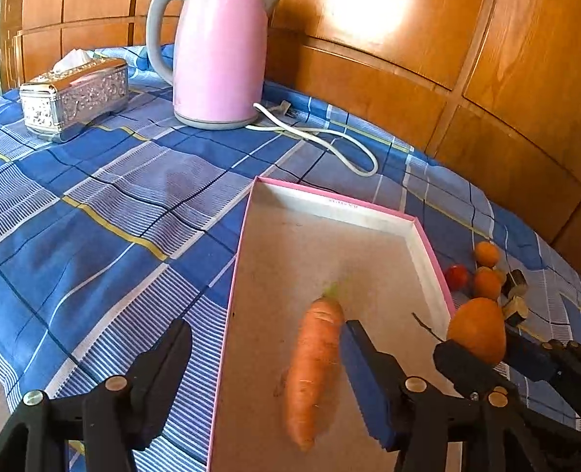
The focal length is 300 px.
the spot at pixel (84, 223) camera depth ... 9.1 in
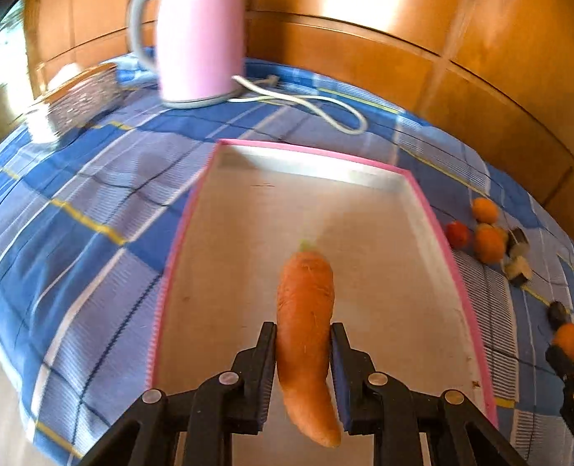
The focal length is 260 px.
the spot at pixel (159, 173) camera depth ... 8.9 in
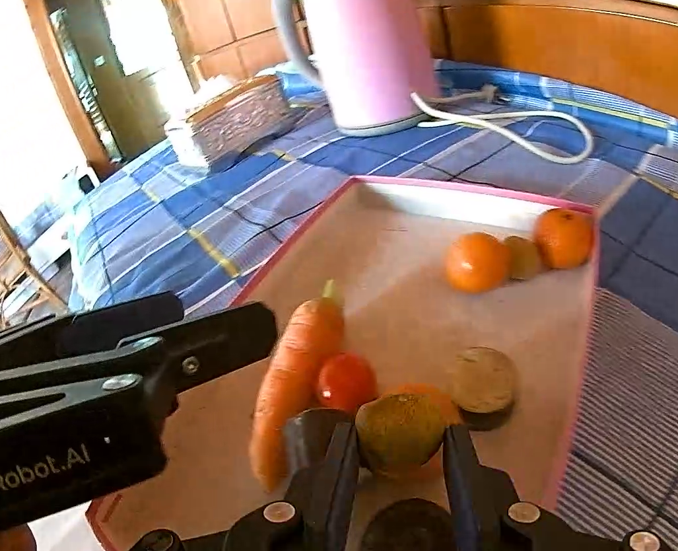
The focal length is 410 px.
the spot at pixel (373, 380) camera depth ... 7.2 in
